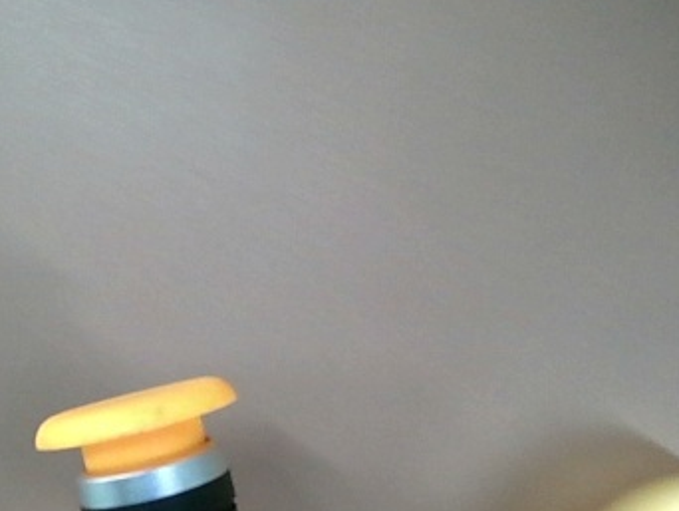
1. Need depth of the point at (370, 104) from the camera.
Around 0.229 metres.
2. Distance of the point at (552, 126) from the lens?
It's 0.236 metres away.
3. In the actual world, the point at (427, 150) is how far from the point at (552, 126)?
About 0.037 metres.
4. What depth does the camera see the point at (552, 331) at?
Roughly 0.233 metres from the viewpoint.
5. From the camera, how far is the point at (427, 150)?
0.231 metres.
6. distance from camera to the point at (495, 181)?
That's 0.233 metres.
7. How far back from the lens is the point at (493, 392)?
About 0.230 metres.
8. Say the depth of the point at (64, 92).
Its depth is about 0.219 metres.
